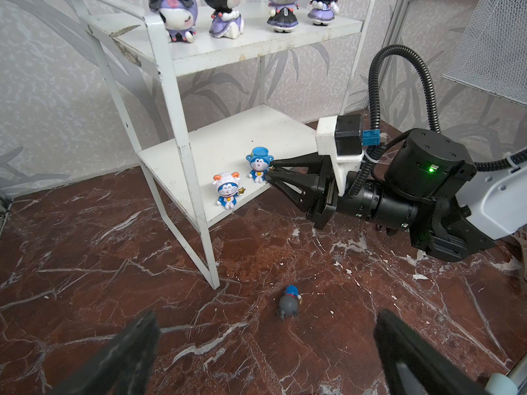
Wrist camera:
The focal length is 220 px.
- Considering the white-capped Doraemon figurine @ 225,180 and the blue figurine @ 260,159, which is farther from the gripper's fingertip position?
- the blue figurine
- quick one: gripper goes right, does it move toward the grey toy?
- yes
- Quick check: if the gripper pushes 8 centimeters straight ahead, do the fingertips go beyond the grey toy?
- no
- Quick one: in the image, is the blue figurine @ 260,159 down or up from the grey toy?
- up
